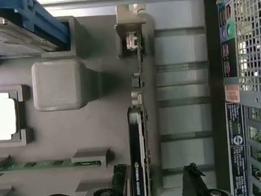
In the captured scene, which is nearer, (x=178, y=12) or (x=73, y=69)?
(x=73, y=69)

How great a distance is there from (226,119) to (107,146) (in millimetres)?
135

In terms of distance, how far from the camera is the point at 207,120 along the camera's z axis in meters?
0.293

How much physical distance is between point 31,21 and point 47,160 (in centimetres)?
17.7

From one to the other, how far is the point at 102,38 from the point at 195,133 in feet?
0.499

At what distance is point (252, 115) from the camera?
250 millimetres

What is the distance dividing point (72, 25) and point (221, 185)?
230 mm

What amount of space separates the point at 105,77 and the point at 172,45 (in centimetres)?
8.4

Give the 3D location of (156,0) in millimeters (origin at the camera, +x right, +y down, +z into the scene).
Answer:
(29, -110, 287)

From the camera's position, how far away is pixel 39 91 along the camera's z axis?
14.9cm

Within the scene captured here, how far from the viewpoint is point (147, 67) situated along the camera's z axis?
28.7 centimetres

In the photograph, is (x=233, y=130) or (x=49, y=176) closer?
(x=233, y=130)

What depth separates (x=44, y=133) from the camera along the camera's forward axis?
0.294 meters

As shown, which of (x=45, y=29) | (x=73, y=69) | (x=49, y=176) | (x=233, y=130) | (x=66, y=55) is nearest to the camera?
(x=73, y=69)

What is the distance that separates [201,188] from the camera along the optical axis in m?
0.116

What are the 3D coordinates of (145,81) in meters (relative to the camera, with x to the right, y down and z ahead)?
(0.017, -0.019, 0.288)

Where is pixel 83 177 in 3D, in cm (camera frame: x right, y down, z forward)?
(-5.3, 8.9, 29.2)

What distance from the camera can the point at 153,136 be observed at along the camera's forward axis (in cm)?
29.2

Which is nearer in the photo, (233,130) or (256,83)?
(256,83)

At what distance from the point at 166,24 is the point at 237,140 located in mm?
151

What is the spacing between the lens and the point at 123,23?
167 mm

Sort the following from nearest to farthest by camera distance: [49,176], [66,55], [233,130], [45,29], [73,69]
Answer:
1. [73,69]
2. [45,29]
3. [66,55]
4. [233,130]
5. [49,176]

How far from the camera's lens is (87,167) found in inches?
10.67
